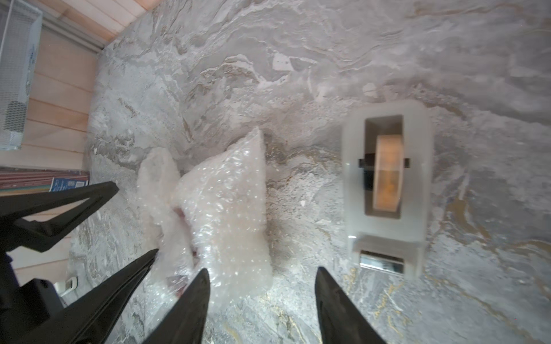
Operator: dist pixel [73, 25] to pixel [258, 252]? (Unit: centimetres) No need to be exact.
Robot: Approx. 83 centimetres.
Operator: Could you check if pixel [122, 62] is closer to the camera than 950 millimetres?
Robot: Yes.
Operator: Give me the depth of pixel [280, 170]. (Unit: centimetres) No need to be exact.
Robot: Approx. 23 centimetres.
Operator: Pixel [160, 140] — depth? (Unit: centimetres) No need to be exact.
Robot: Approx. 38 centimetres.
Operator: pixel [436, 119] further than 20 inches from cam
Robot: No.
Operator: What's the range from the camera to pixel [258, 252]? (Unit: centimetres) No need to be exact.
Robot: Approx. 18 centimetres.
